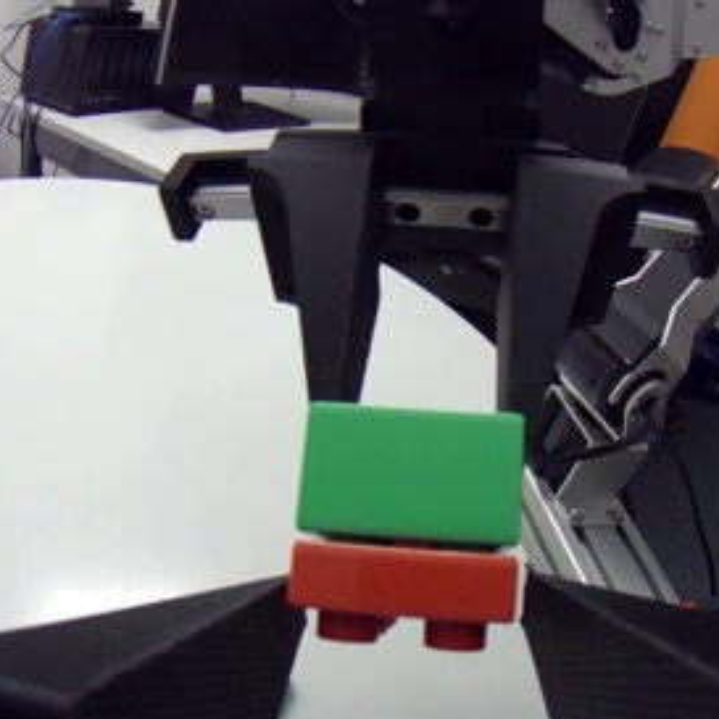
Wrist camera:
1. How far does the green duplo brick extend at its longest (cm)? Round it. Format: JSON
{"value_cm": 3}
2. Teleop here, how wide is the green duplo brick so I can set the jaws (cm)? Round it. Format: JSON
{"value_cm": 2}
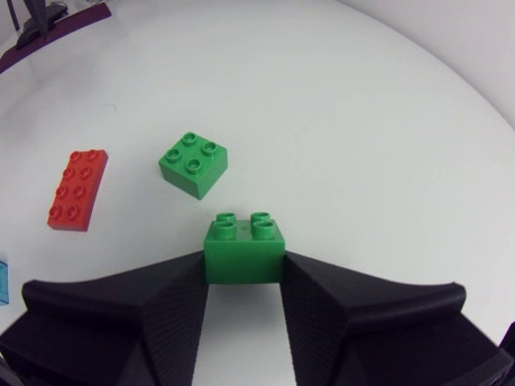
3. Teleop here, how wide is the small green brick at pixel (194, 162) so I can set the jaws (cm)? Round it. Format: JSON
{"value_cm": 3}
